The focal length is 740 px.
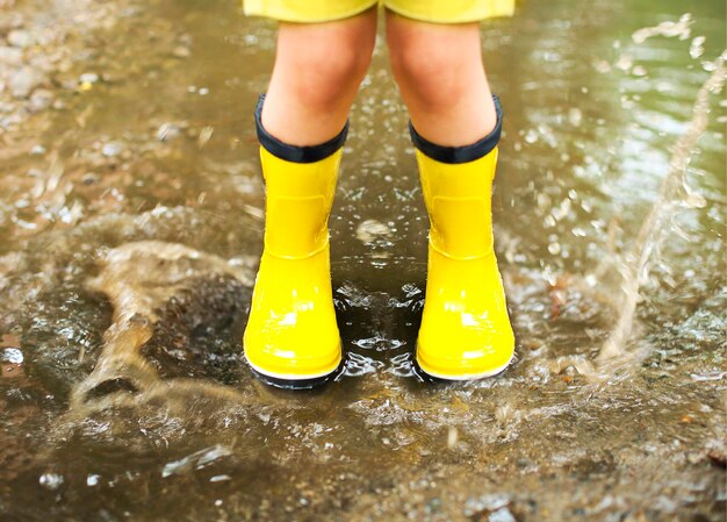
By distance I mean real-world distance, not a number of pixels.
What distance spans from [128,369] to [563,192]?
1041 mm

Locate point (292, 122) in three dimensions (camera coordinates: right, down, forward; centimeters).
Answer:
(-11, -21, 112)

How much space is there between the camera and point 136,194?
5.54 feet

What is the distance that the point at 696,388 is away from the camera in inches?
43.7

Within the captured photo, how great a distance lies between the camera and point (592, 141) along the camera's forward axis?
1.90 metres

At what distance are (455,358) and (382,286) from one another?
0.91 ft

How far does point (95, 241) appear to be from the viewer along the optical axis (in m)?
1.53

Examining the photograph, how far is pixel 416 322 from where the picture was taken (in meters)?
1.34

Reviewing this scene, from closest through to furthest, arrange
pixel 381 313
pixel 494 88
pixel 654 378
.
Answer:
pixel 654 378 < pixel 381 313 < pixel 494 88

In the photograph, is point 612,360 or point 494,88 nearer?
point 612,360

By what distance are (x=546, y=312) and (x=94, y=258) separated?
0.88 meters

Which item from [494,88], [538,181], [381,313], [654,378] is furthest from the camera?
[494,88]

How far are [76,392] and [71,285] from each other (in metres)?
0.31

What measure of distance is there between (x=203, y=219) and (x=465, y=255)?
2.11 feet

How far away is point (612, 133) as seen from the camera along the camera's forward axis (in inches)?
76.2

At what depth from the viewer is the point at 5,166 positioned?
1.77m

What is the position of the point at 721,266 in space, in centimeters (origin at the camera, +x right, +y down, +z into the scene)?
(70, 1, 145)

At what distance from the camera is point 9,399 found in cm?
113

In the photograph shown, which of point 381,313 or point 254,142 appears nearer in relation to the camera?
point 381,313

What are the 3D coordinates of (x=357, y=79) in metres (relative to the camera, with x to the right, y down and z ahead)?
(-0.01, -0.27, 1.09)

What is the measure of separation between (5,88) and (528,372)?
68.2 inches

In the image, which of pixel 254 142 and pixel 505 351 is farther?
pixel 254 142

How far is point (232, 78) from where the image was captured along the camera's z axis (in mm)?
2227
